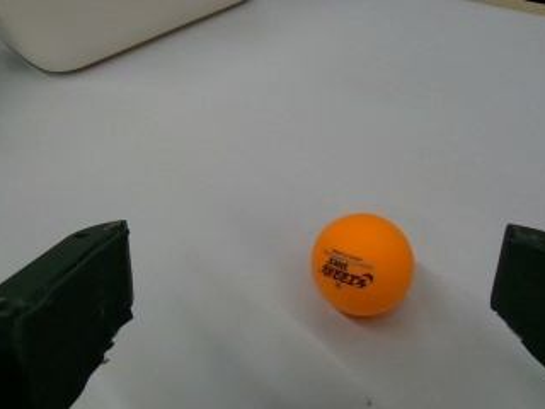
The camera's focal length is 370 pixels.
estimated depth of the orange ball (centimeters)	12.8
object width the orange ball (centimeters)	3.7
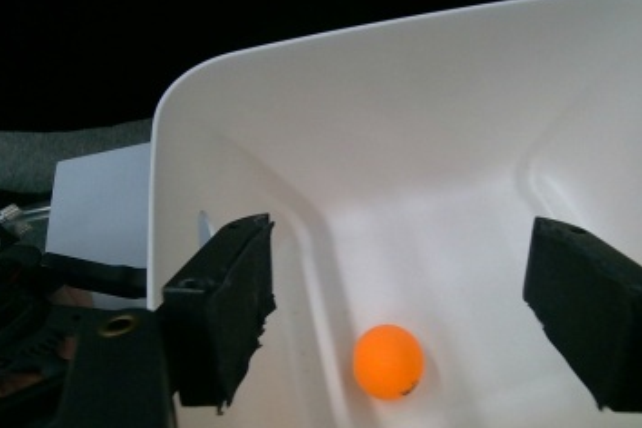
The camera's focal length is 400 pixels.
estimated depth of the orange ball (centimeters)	22.0
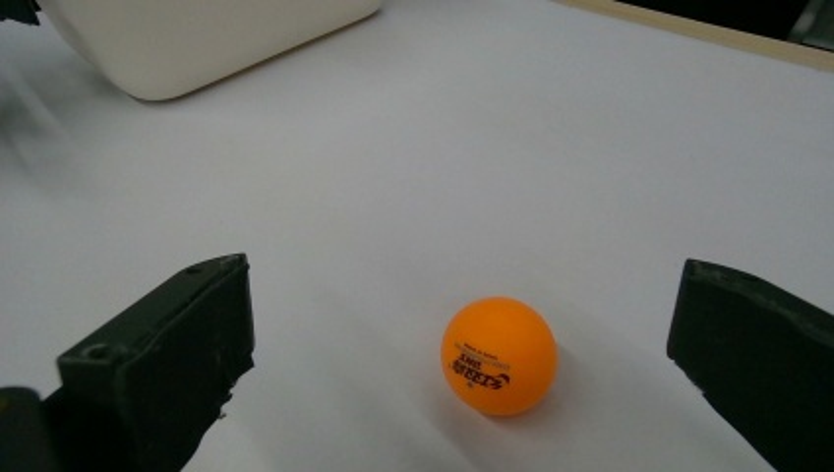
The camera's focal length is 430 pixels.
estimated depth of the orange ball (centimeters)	13.2
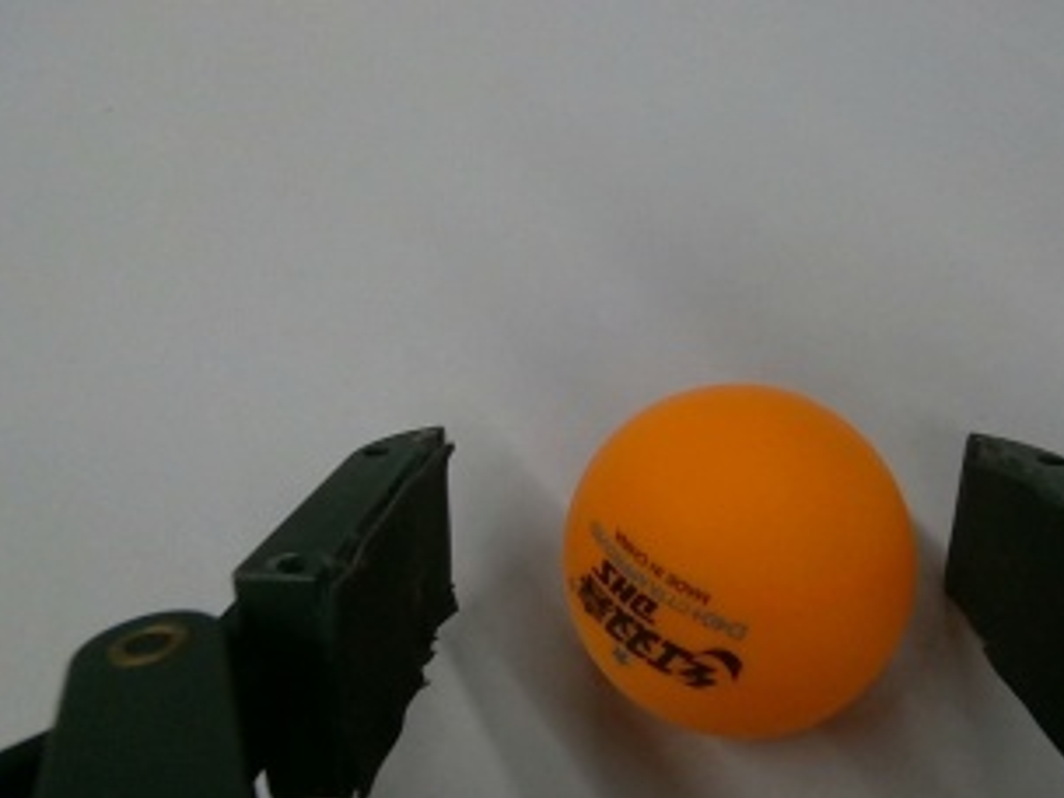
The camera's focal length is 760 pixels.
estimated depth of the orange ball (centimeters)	7.3
